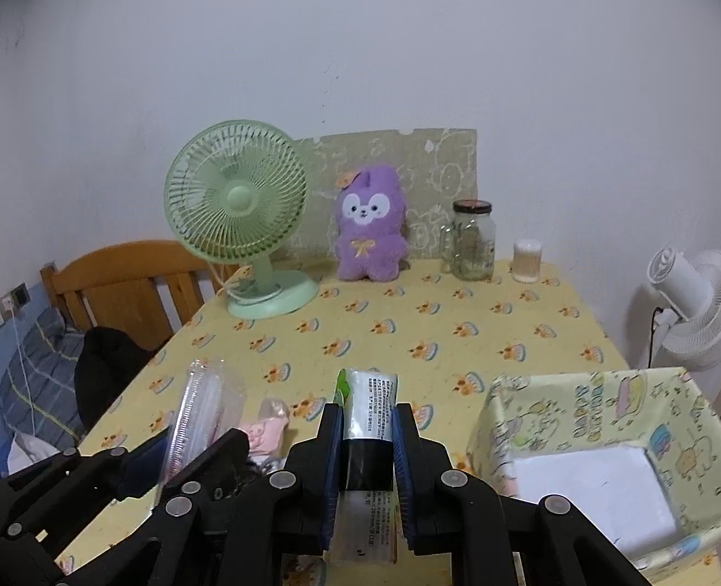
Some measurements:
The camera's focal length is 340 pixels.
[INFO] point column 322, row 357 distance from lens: 433 mm
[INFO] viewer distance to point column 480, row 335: 438 mm
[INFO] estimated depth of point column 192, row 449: 116 mm
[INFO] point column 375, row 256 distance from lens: 610 mm
